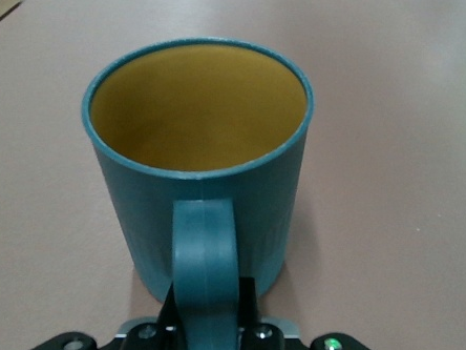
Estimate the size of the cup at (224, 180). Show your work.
True span ≈ 11.3 cm
Opposite edges: (174, 41), (264, 291)
Span in the image = √((264 - 174)² + (291 - 41)²) = 266 px
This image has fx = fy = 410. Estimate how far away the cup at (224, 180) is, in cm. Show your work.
Distance = focal length × true span / span in the image = 410 × 11.3 / 266 = 17.4 cm
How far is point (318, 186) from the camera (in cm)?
25.7
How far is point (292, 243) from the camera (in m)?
0.220
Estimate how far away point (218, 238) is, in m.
0.112
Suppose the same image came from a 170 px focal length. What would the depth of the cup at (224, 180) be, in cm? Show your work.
Distance = focal length × true span / span in the image = 170 × 11.3 / 266 = 7.2 cm
